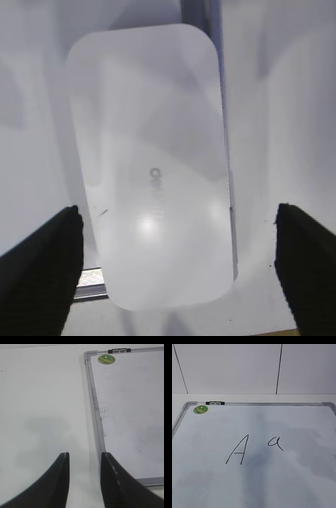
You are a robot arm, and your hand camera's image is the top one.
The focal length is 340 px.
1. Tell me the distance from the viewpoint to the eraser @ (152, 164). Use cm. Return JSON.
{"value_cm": 15.1}
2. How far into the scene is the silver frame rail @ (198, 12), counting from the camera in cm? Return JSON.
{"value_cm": 16.2}
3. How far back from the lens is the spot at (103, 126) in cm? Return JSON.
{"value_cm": 14.8}
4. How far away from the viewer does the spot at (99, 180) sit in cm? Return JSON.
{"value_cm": 15.2}
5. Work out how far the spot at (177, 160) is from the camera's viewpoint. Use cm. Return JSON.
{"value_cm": 15.1}
